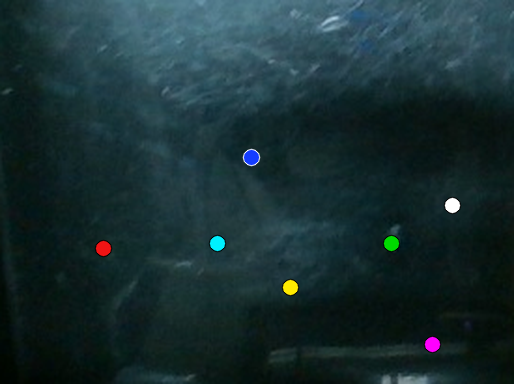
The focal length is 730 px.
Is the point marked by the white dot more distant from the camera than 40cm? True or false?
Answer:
false
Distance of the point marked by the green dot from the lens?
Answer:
roughly 27.7cm
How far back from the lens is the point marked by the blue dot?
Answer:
roughly 27.6cm
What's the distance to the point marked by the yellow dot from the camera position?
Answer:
roughly 28.9cm
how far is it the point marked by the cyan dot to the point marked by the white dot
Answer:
roughly 9.2cm
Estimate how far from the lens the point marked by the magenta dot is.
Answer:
roughly 28.7cm
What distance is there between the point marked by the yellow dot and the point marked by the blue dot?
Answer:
roughly 5.5cm
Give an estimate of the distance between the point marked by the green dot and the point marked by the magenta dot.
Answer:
roughly 4.7cm
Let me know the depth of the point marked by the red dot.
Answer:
roughly 29.5cm
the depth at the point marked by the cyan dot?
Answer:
roughly 28.8cm
